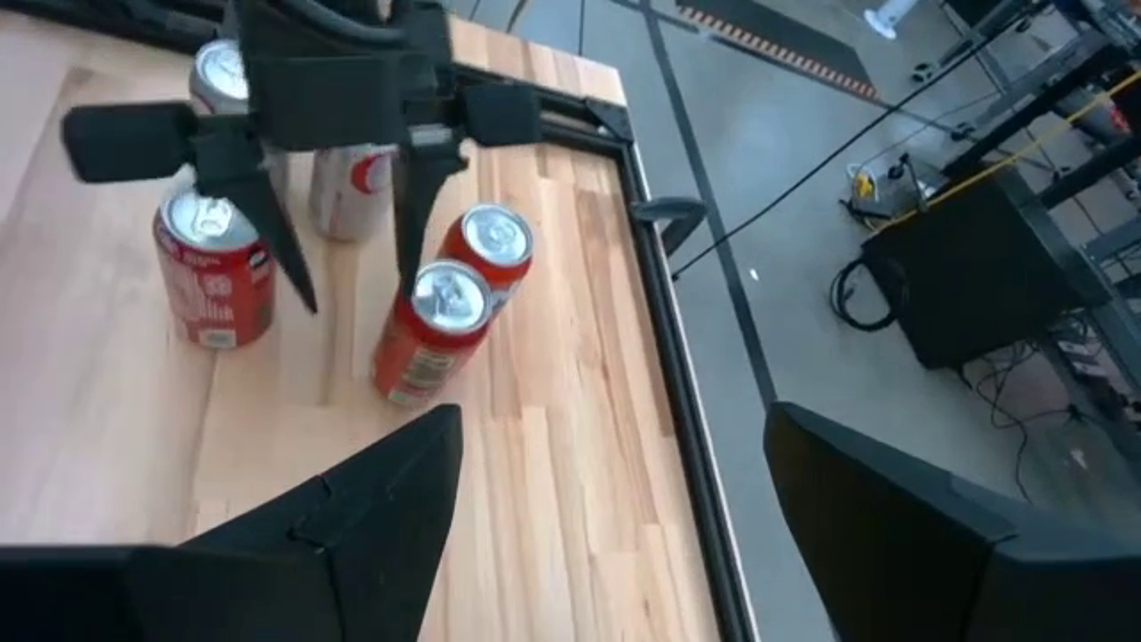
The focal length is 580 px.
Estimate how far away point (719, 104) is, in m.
2.630
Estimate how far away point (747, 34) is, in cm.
309.9
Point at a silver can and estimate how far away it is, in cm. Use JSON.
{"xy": [220, 90], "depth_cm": 37.5}
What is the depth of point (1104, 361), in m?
2.353
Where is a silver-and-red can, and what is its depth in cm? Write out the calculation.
Position in the image: (489, 239)
Edges: (463, 217), (521, 279)
Span in the image = sqrt((521 - 463)^2 + (279 - 217)^2) = 85 px
Actual span ≈ 6.0 cm
Distance = focal length * actual span / span in the image = 580 * 6.0 / 85 = 40.9 cm
